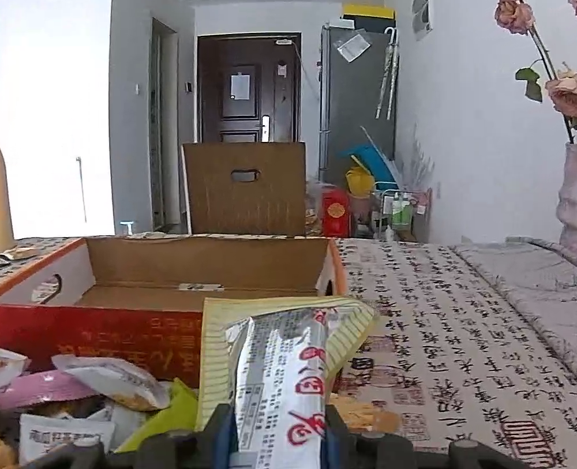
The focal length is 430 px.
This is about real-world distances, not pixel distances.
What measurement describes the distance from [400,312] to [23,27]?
11.171 feet

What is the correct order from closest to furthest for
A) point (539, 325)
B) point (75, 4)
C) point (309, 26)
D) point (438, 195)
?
point (539, 325) → point (438, 195) → point (75, 4) → point (309, 26)

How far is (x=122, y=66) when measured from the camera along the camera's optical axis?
287.5cm

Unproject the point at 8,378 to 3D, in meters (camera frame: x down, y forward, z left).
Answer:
(0.091, 0.238, 0.194)

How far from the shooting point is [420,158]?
2.368m

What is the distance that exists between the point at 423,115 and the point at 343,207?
0.793 m

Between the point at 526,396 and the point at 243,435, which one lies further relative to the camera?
the point at 526,396

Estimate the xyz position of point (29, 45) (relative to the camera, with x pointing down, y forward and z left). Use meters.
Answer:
(-1.514, 2.571, 1.878)

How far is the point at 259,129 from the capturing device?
489.2 cm

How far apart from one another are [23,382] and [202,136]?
4.892m

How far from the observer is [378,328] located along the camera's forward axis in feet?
1.442

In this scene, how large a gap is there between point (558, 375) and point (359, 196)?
2.233m

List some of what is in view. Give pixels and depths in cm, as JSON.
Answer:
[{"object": "open orange box", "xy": [135, 312], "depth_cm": 30.4}, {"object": "long silver packet", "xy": [280, 404], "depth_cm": 12.5}]

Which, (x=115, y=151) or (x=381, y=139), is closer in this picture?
(x=115, y=151)

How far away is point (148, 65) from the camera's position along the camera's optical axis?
3.381 metres

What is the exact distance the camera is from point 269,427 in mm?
117

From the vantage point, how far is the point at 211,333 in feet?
0.647

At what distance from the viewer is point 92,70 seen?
103.80 inches
